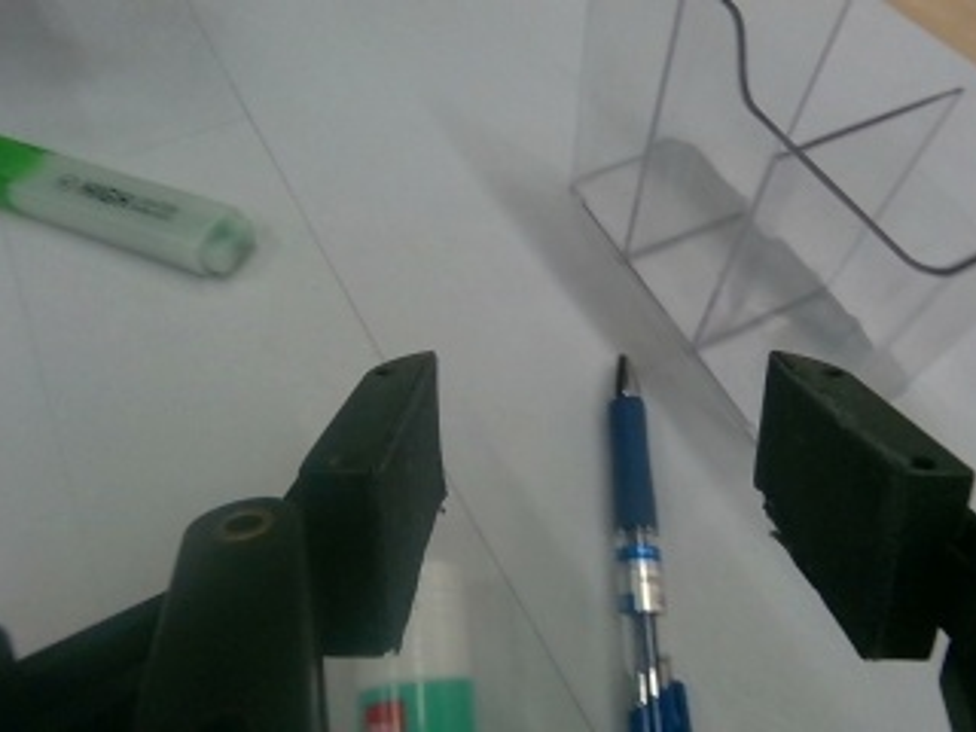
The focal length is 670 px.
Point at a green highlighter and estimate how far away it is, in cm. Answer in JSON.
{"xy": [178, 227], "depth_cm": 21.3}
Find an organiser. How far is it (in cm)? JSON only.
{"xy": [828, 190], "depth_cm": 13.2}
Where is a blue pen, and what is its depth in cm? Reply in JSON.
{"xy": [635, 526], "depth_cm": 17.3}
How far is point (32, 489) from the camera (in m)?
0.181
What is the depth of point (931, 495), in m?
0.069
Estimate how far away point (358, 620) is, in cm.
7.5
